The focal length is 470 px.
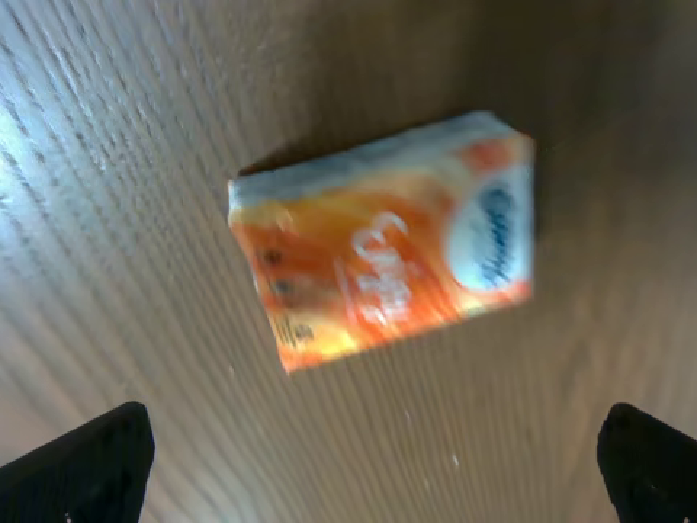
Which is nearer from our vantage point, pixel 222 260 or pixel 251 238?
pixel 251 238

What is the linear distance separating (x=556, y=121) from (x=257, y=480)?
173mm

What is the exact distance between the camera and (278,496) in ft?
0.664

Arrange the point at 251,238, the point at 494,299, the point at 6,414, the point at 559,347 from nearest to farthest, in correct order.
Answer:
the point at 251,238
the point at 494,299
the point at 6,414
the point at 559,347

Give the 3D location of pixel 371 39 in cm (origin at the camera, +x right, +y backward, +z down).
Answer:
(0.6, -11.4, -5.4)

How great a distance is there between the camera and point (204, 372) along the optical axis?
0.160 m

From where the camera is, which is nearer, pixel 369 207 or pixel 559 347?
pixel 369 207

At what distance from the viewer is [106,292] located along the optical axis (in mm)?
138

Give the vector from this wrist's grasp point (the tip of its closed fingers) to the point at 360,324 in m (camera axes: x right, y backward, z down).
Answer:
(-0.001, -0.025, -0.018)

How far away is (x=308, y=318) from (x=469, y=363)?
0.290 feet

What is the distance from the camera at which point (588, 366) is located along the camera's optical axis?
193 mm

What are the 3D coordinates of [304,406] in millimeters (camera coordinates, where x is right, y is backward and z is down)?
(-16, -176, 54)

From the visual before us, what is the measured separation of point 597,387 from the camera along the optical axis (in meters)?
0.202

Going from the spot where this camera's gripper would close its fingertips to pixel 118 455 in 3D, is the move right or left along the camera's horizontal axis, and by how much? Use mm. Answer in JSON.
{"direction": "left", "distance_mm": 45}

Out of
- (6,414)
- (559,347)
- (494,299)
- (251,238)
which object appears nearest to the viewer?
(251,238)

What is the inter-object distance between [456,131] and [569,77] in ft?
0.127

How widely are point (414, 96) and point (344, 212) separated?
0.135ft

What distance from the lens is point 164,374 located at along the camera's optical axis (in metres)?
0.157

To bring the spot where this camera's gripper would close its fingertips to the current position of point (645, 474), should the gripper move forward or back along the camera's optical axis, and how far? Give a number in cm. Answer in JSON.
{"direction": "back", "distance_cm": 1.8}

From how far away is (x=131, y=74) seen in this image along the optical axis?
0.110 meters

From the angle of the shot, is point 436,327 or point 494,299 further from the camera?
point 436,327

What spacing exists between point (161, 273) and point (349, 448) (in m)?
0.107

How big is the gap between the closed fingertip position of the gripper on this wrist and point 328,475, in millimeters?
122

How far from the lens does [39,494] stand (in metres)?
0.068

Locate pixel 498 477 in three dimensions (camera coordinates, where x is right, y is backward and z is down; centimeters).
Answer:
(7.4, -22.6, 10.6)

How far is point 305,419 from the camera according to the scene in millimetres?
180

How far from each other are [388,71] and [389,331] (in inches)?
2.64
